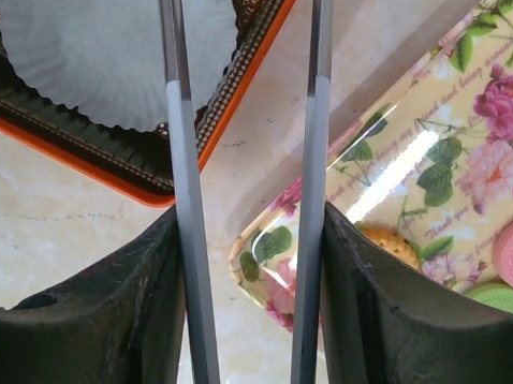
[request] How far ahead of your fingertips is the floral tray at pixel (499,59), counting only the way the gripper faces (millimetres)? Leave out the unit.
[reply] 91
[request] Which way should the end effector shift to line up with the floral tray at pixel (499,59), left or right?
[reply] right
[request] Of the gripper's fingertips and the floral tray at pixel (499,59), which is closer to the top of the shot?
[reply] the floral tray at pixel (499,59)
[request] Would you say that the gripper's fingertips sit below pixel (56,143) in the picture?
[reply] yes
